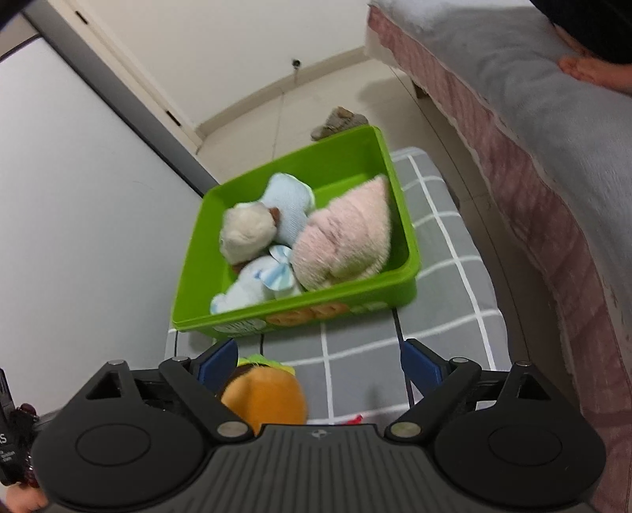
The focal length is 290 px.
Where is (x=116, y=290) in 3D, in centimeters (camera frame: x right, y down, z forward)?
(-35.6, 3.1, 42.7)

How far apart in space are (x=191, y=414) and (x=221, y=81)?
5.755ft

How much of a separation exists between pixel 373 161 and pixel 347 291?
206 mm

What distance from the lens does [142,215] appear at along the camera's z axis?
51.5 cm

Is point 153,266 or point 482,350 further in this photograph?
point 153,266

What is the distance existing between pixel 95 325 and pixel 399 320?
454 mm

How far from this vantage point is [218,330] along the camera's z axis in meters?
0.289

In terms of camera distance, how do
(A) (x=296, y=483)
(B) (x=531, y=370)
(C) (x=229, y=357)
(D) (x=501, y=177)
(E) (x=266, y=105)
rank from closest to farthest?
1. (A) (x=296, y=483)
2. (B) (x=531, y=370)
3. (C) (x=229, y=357)
4. (D) (x=501, y=177)
5. (E) (x=266, y=105)

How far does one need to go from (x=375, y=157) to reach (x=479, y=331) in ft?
0.773

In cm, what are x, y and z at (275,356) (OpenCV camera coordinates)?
(-4.3, 8.4, 28.3)

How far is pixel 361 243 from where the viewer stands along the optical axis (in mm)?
223

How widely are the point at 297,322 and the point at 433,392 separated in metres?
0.214

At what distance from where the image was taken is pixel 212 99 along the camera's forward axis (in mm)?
1413

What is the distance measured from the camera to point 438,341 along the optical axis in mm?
224

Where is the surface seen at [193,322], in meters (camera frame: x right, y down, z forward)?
(-0.123, 0.048, 0.267)

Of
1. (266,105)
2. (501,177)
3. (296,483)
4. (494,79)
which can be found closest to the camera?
(296,483)

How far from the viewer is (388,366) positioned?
0.232 metres

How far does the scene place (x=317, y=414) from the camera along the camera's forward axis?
236 mm

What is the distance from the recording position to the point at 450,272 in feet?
0.807

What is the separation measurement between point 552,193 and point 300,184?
0.281m

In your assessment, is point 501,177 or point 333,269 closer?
point 333,269

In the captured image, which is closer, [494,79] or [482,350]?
[482,350]

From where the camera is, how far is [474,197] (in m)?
0.628
